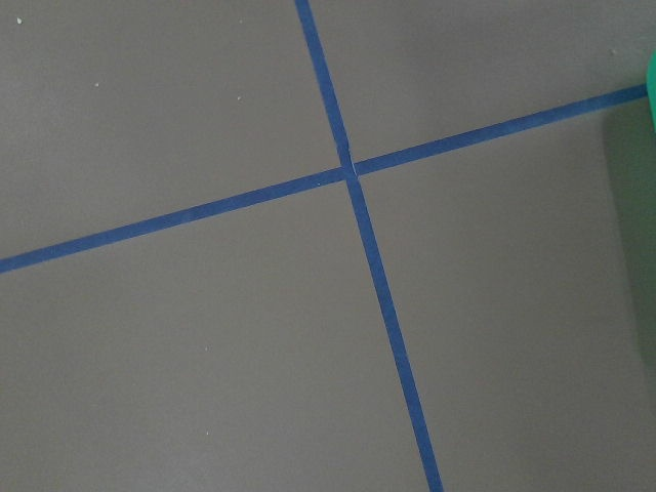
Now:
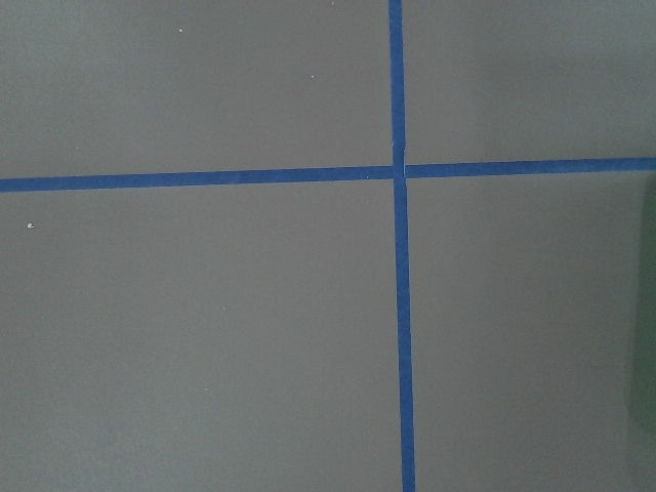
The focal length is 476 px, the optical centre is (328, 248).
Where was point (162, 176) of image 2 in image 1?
[114, 233]
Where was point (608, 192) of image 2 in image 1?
[564, 141]
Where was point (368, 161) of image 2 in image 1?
[315, 168]
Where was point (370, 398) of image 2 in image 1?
[375, 405]
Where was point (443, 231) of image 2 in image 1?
[407, 220]
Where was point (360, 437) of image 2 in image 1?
[375, 447]
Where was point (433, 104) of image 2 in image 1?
[366, 95]
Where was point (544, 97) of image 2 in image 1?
[477, 62]
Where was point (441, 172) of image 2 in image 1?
[391, 162]
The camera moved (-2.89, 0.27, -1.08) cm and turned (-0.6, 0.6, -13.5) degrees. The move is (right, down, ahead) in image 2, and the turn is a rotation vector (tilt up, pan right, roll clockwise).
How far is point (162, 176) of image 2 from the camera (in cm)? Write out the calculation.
Same point in image 1: (114, 233)
Lens distortion: small
With the camera's turn undone = (114, 233) rotated by (0.6, -0.6, 13.5) degrees = (118, 178)
Disparity in x = 118 - 162 = -44 px
Pixels from centre = 118 - 328 = -210 px
Depth = (focal length * move right - pixels from centre * move ahead) / disparity = (476 * (-2.89) - (-210) * (-1.08)) / (-44) = (-1375.64 - 226.8) / (-44) = -1602.44 / (-44) = 36.4 cm
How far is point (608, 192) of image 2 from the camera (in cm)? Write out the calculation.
Same point in image 1: (564, 141)
Lens distortion: small
With the camera's turn undone = (564, 141) rotated by (0.6, -0.6, 13.5) degrees = (577, 194)
Disparity in x = 577 - 608 = -31 px
Pixels from centre = 577 - 328 = 249 px
Depth = (focal length * move right - pixels from centre * move ahead) / disparity = (476 * (-2.89) - 249 * (-1.08)) / (-31) = (-1375.64 - (-268.92)) / (-31) = -1106.72 / (-31) = 35.7 cm
